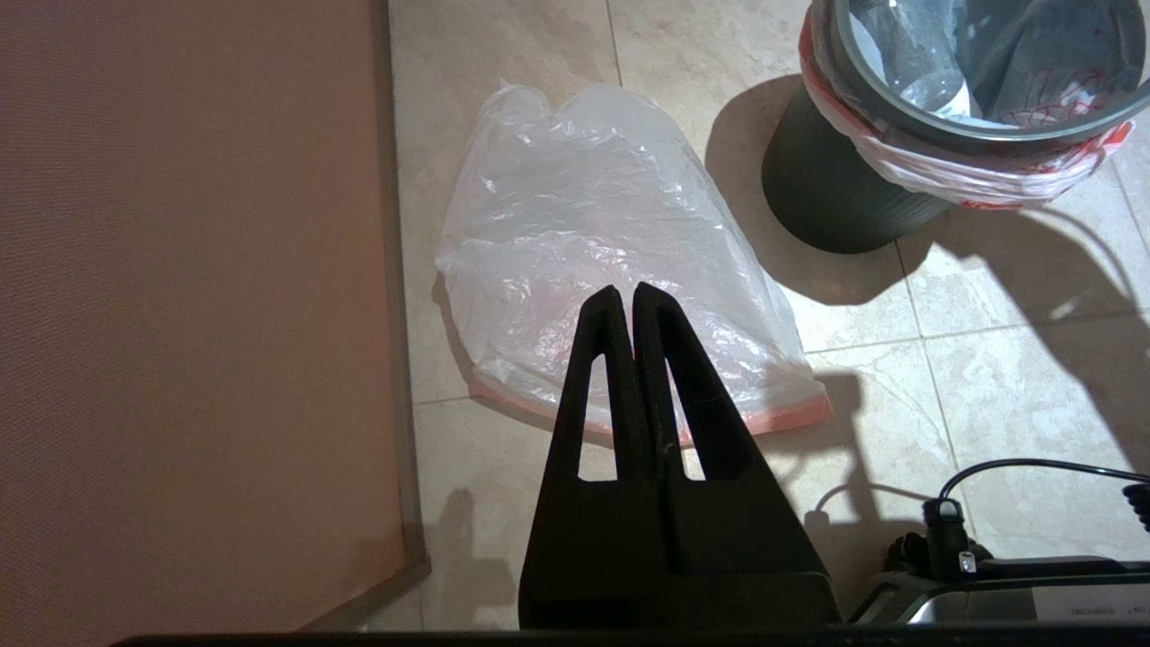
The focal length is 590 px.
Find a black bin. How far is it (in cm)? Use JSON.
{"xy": [827, 198], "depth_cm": 61.2}
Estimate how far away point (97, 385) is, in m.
0.250
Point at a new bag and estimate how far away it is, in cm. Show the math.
Position in the image: (585, 225)
Edge pixels: (436, 252), (756, 260)
Size in the image = sqrt((756 - 436)**2 + (260 - 252)**2) = 320 px
Actual size ~ 31.6 cm
Distance = focal length * actual size / size in the image = 590 * 31.6 / 320 = 58.3 cm
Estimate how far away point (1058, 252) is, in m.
0.716
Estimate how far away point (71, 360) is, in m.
0.238
